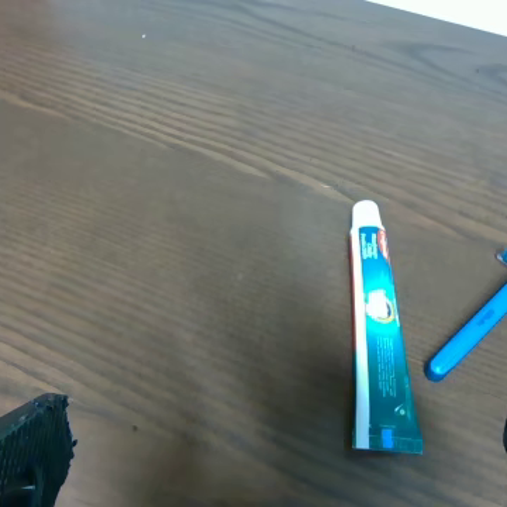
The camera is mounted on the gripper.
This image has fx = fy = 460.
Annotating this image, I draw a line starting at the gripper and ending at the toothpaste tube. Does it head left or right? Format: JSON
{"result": "right"}
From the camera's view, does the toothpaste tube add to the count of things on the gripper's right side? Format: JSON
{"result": "yes"}
